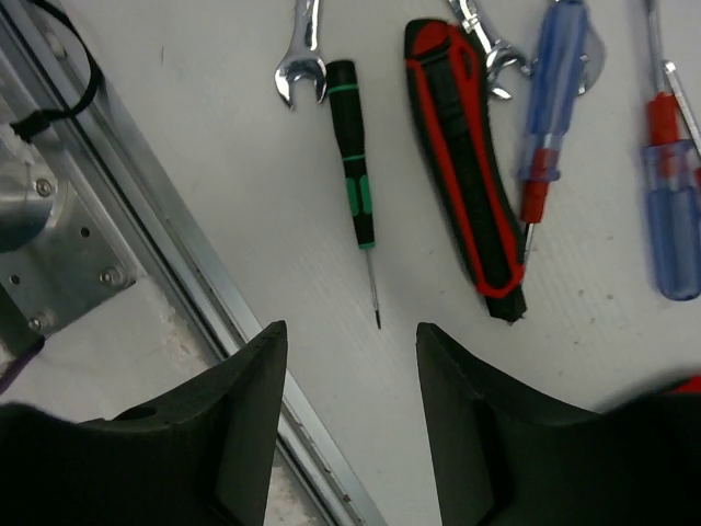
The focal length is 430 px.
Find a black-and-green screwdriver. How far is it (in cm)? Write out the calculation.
Pixel: (353, 181)
Endpoints: (339, 60), (377, 326)
Size in the image = sqrt((377 - 339)^2 + (326 - 60)^2) = 269 px
Physical size: about 14.7 cm
Distance = focal length * physical size / size in the image = 430 * 14.7 / 269 = 23.5 cm
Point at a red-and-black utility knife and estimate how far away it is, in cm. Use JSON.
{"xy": [471, 186], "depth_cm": 21.6}
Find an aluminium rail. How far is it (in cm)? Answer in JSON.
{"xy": [164, 241], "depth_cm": 25.8}
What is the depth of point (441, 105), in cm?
21.0
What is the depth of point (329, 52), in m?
0.229
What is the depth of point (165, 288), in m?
0.262
